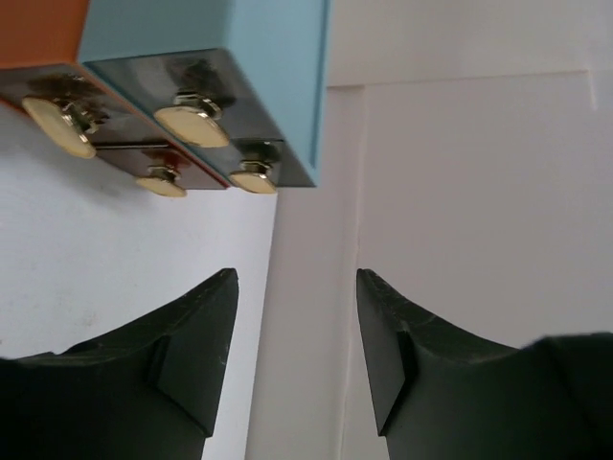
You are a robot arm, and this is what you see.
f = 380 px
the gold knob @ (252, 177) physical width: 2.5 cm
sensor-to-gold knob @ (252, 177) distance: 24.7 cm
